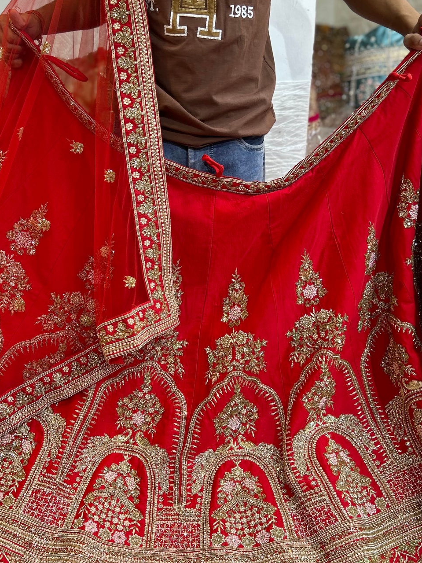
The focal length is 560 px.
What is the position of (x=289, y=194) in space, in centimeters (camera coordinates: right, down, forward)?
(18, -20, 136)

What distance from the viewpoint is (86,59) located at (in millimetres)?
1328

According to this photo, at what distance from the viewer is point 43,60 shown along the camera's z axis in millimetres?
1297

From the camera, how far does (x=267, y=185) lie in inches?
53.2

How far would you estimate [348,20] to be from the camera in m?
4.36

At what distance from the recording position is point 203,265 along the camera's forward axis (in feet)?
4.35

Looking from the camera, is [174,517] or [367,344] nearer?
[174,517]

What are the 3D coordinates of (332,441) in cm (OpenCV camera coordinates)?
(28, 37, 128)

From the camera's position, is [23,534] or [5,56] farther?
[5,56]

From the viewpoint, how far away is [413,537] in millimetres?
1132

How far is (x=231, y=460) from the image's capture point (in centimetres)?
125

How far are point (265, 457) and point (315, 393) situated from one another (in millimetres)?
190

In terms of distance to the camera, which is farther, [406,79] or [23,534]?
[406,79]

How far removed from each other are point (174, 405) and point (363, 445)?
17.5 inches

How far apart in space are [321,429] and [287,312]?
28 centimetres

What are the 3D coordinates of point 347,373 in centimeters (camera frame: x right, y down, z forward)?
(32, 22, 134)

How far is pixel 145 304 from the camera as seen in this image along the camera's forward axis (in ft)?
3.97

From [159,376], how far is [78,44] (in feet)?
2.61

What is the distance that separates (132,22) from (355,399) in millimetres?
981

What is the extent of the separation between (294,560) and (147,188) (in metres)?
0.83

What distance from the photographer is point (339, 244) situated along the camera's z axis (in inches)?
53.2
